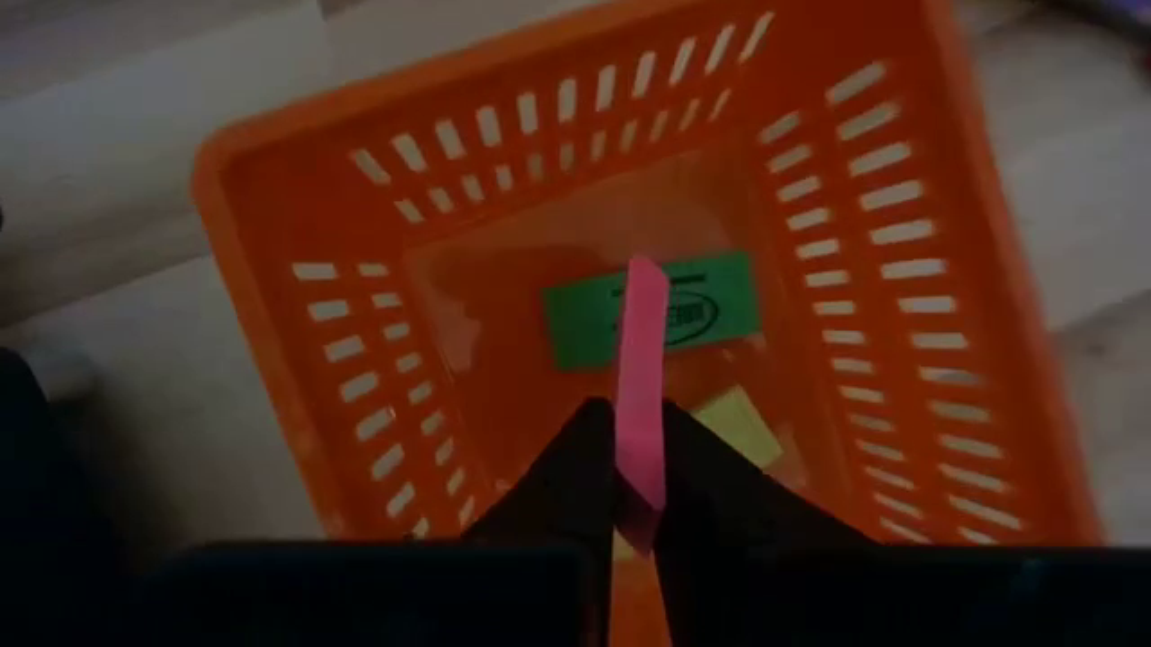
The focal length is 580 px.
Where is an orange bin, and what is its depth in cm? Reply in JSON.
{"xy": [254, 164], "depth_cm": 8.0}
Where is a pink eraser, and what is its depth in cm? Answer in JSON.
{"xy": [642, 385], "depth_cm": 9.2}
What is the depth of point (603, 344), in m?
0.133
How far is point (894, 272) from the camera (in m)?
0.113
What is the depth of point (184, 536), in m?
0.139
